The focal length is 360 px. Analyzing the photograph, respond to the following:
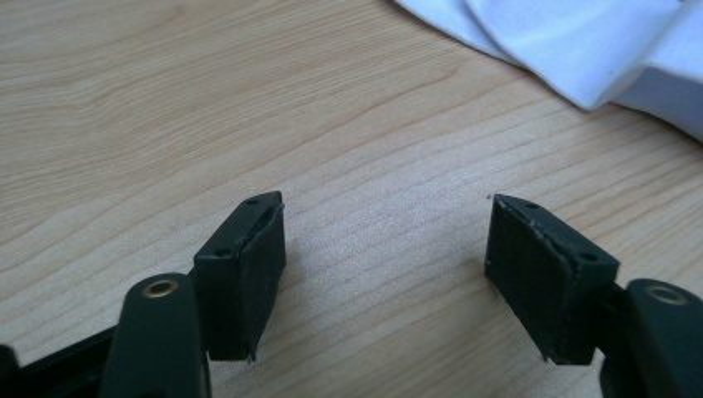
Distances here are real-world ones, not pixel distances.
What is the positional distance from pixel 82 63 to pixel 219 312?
146mm

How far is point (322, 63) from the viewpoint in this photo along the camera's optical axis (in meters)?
0.151

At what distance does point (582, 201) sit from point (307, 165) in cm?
9.3

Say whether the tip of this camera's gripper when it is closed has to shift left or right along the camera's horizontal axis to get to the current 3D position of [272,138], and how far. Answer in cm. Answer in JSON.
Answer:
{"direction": "left", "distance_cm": 3.8}

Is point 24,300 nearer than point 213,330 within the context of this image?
No

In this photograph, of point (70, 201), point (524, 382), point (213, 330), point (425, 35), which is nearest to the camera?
point (213, 330)

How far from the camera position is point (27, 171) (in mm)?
123

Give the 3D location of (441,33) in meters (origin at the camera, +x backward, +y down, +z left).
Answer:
(-0.162, -0.075, -0.041)

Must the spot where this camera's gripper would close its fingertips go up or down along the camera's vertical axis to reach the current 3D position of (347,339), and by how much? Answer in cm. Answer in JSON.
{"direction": "down", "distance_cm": 3.0}

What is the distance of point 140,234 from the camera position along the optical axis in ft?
0.366

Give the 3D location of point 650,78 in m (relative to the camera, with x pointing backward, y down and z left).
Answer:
(-0.118, -0.040, -0.098)

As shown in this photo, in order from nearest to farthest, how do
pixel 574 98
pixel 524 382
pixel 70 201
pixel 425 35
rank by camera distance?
pixel 524 382
pixel 70 201
pixel 574 98
pixel 425 35

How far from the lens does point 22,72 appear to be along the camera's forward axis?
0.485 ft

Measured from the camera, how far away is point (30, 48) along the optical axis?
0.510ft

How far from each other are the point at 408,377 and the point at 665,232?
9.3cm

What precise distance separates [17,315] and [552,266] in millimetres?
136

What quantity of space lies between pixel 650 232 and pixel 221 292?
127 mm

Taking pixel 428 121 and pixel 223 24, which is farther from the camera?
pixel 223 24

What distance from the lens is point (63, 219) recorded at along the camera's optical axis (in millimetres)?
114

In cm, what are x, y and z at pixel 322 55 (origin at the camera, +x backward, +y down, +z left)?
(-15.4, -6.2, 1.3)

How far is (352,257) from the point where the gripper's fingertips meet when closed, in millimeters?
15

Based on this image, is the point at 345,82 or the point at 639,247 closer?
the point at 639,247

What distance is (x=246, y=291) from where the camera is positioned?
68 mm

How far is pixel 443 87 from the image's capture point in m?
0.145

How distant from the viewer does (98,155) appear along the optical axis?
0.127m

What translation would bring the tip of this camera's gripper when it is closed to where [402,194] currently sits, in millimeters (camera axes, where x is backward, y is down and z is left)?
(-6, -9, -7)
